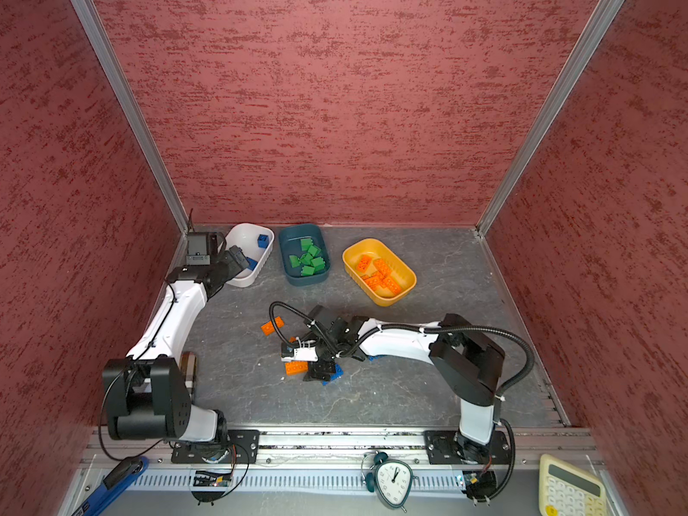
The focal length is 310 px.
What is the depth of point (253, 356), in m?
0.910
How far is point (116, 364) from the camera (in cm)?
43.2
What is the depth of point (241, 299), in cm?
103.3
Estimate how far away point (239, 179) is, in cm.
110.1
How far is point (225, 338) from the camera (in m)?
0.949
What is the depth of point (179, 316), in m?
0.515
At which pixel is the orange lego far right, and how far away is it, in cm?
(385, 270), 108.0 cm
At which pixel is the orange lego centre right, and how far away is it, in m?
(375, 284), 1.045 m
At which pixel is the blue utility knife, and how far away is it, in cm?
(123, 475), 68.2 cm
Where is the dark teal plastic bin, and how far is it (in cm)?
(306, 261), 110.4 cm
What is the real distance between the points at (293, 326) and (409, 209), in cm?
63.1
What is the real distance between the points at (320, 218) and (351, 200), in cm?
15.1
